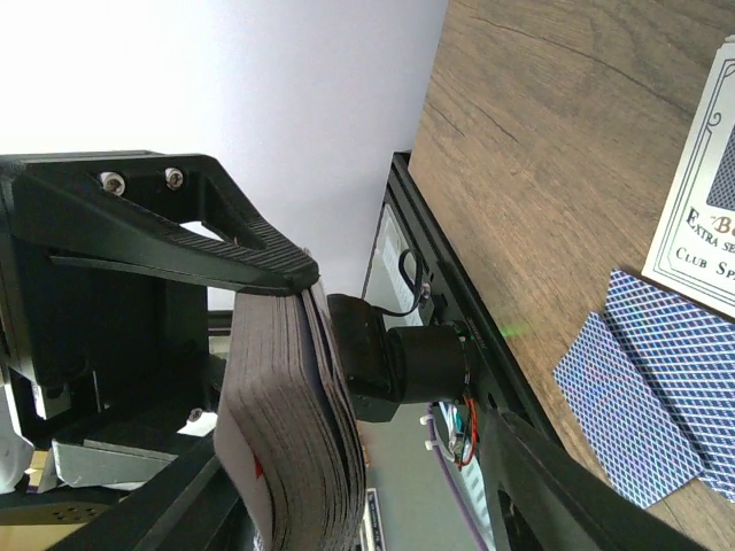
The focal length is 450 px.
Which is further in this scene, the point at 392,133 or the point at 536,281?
the point at 392,133

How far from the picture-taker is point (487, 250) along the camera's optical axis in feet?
1.161

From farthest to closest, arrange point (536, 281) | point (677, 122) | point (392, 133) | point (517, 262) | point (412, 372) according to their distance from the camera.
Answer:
1. point (392, 133)
2. point (412, 372)
3. point (517, 262)
4. point (536, 281)
5. point (677, 122)

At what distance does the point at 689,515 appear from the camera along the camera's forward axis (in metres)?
0.190

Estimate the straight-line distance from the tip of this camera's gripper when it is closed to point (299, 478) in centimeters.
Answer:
2.1

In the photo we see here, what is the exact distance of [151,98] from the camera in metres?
0.475

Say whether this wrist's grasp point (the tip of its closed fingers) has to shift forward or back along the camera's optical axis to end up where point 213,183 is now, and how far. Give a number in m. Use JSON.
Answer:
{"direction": "forward", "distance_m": 0.054}

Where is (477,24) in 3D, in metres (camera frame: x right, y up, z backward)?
(0.093, 0.207, -0.367)

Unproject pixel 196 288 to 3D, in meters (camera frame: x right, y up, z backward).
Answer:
(-0.067, -0.005, -0.178)

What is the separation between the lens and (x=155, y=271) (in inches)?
4.57

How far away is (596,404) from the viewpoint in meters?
0.241

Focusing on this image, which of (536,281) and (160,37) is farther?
(160,37)

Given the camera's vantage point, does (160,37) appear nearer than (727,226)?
No

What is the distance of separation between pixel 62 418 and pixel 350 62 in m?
0.451

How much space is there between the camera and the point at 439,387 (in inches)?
13.54

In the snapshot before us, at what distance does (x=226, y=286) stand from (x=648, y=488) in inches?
8.51

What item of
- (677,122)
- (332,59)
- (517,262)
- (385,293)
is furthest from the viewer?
(385,293)

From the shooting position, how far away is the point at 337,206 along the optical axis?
2.030 feet

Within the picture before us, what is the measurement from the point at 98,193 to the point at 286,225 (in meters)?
0.508

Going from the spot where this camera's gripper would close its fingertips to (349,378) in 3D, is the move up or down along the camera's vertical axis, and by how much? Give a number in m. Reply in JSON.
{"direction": "down", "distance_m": 0.035}

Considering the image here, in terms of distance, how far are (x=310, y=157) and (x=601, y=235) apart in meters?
0.397

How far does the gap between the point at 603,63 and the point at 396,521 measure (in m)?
0.544

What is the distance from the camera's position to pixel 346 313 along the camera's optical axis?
0.330m

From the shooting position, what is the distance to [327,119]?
532 mm

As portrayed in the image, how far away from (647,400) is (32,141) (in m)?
0.599

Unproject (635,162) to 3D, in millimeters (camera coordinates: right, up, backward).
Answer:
(132, 55, -217)

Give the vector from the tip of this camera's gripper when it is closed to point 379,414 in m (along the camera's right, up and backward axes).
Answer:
(0.009, -0.069, -0.236)
